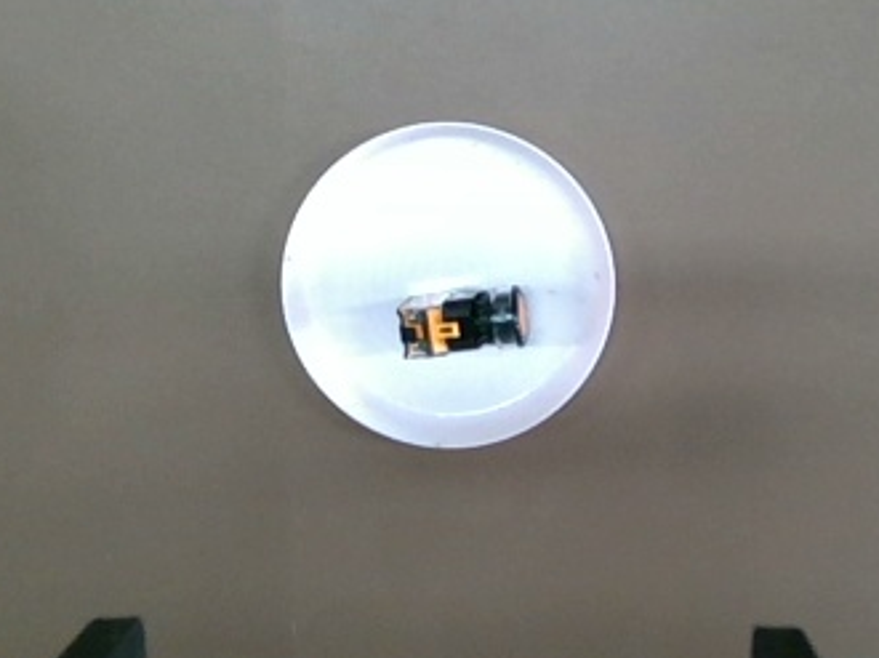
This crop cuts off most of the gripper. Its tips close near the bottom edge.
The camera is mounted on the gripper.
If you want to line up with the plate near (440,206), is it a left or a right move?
left
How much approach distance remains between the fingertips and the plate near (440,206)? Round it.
approx. 43 cm
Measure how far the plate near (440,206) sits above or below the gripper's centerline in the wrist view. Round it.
5 cm up
